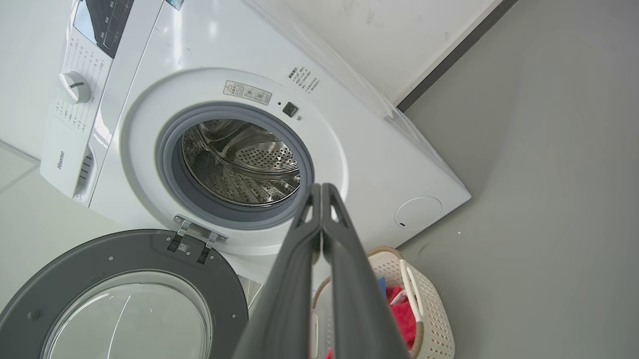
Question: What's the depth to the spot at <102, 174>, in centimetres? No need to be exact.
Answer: About 53 cm.

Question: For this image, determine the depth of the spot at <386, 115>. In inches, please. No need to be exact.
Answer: About 20 in.

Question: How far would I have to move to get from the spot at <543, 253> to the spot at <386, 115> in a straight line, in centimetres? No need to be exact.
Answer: About 39 cm.

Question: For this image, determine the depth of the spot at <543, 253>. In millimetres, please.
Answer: About 433 mm.

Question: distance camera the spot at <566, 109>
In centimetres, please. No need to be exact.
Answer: About 52 cm.

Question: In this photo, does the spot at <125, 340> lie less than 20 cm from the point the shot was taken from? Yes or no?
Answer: No.

